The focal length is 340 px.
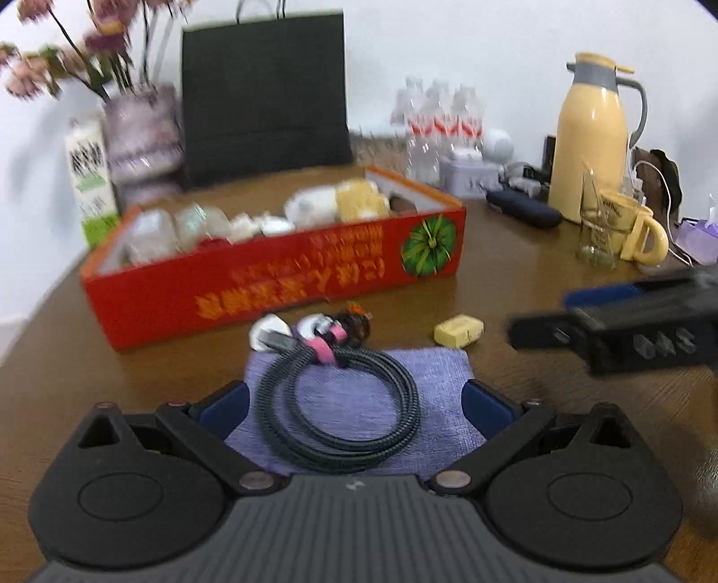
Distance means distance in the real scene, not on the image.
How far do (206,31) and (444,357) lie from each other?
53.0 cm

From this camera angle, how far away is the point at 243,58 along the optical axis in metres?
0.375

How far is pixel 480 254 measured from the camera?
0.358 meters

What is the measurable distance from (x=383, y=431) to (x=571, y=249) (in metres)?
0.376

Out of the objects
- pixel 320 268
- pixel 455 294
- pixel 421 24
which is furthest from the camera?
pixel 421 24

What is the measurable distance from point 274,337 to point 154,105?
1.384 feet

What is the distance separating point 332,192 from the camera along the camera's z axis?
15.89 inches

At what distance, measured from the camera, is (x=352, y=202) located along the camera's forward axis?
1.223 feet

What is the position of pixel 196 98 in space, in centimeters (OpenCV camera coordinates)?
(-23.5, -29.6, 38.5)

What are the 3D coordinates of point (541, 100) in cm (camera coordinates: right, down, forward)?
(45.5, -49.2, 62.2)

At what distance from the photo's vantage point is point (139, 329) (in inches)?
8.61

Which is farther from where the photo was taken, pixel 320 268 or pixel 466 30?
pixel 466 30

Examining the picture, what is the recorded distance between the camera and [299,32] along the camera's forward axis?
37.0cm

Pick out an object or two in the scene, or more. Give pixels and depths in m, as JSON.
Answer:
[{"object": "purple cloth", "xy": [431, 381], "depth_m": 0.195}, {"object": "red box", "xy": [278, 286], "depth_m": 0.249}]

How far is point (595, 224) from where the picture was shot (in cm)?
34.1

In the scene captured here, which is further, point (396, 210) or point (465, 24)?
point (465, 24)

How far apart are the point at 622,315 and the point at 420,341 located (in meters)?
0.149

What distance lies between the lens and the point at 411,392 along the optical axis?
0.595 ft
